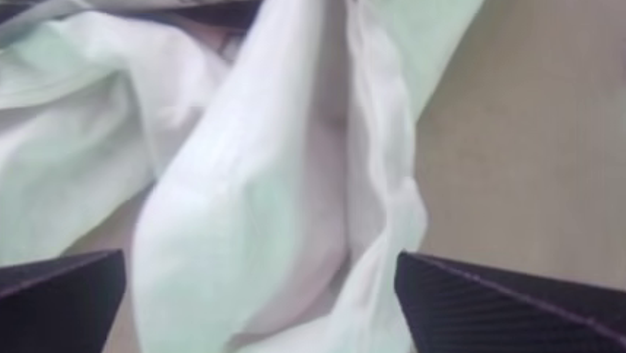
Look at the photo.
Q1. does point (482, 161) sit closer to the lens than point (85, 104) does
A1. No

Q2. does point (509, 234) sit closer to the lens than point (54, 190) does
A2. No

Q3. does point (107, 110) sit closer to the lens than point (545, 9) does
A3. Yes

Q4. camera to point (572, 241) distance pls
(in inches)
A4. 12.4 in

Q5. How far is point (509, 234) from point (107, 110) (inches)?
A5. 9.1 in

Q6. Distance of point (85, 104) relative to point (482, 161) (inches)?
A6. 8.3 in

